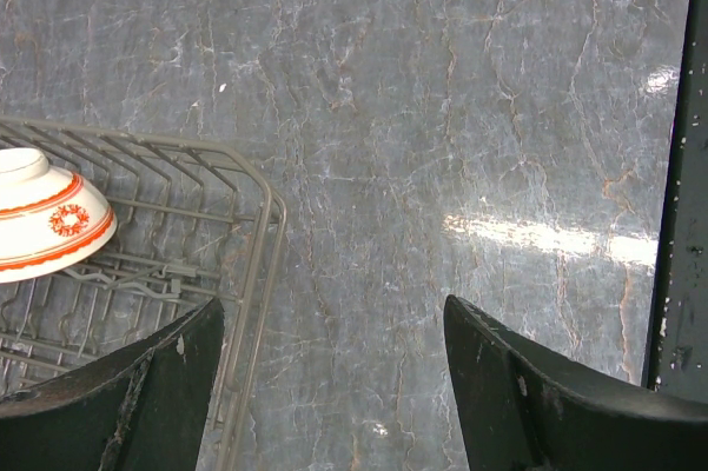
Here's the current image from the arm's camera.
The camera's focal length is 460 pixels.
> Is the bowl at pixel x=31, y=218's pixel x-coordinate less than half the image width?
Yes.
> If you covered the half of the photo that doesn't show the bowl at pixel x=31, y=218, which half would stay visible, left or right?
Left.
